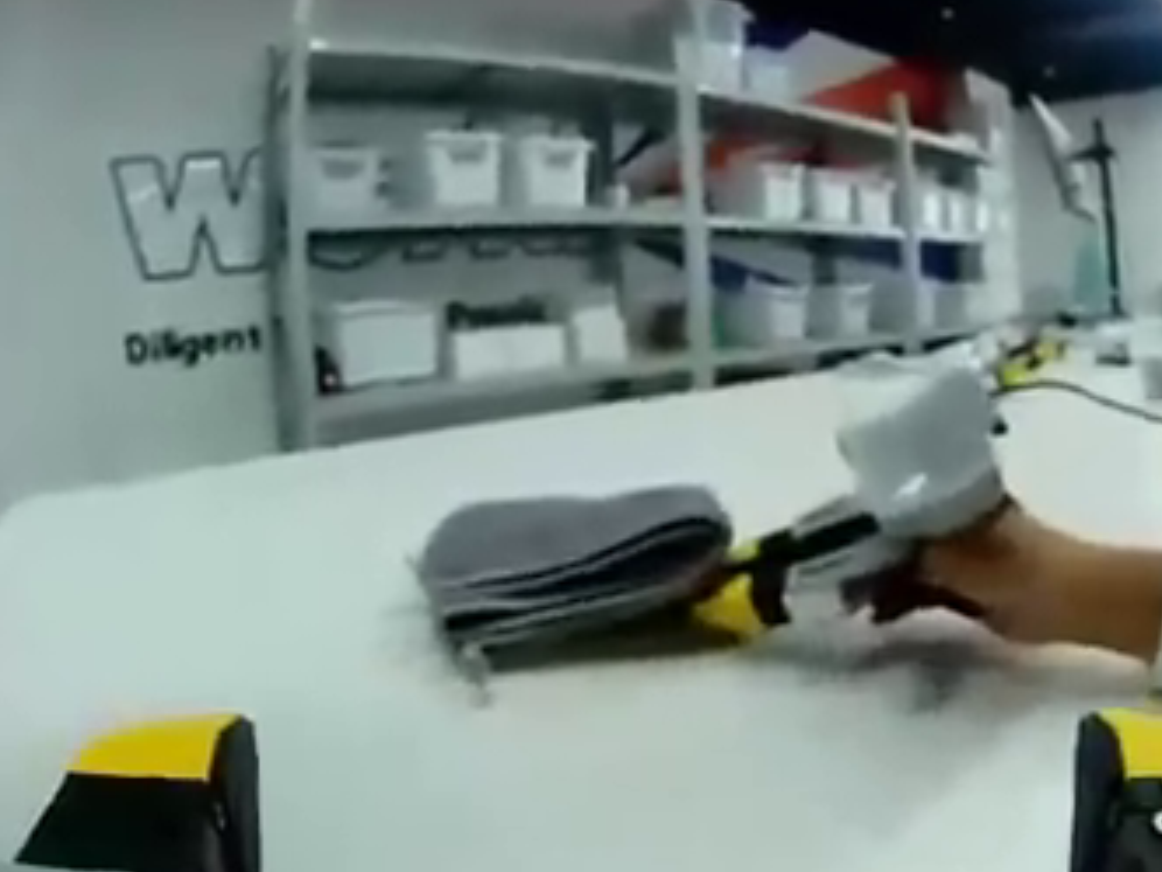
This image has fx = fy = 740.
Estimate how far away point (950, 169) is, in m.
4.57
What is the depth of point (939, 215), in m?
3.98
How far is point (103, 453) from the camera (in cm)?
207.9
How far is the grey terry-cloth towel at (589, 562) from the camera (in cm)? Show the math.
Actual size ~ 17.4 cm
Opposite edges: (423, 585), (729, 544)
Size in pixels = sqrt((729 - 423)**2 + (585 - 544)**2) = 309 px
Distance from the camera = focal length * actual size / size in pixels = 740 * 17.4 / 309 = 41.7 cm
